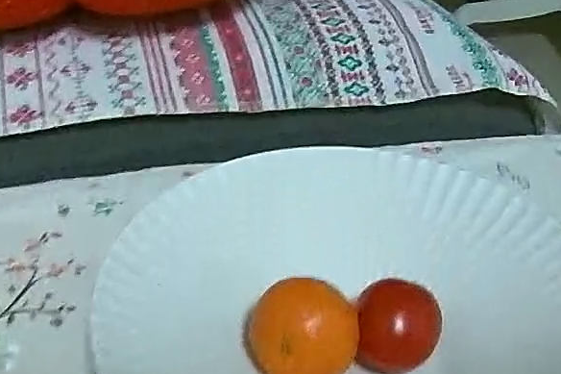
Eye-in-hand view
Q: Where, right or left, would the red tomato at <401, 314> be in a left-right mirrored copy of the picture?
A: left
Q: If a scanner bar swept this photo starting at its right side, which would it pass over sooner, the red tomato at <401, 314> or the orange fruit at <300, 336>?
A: the red tomato
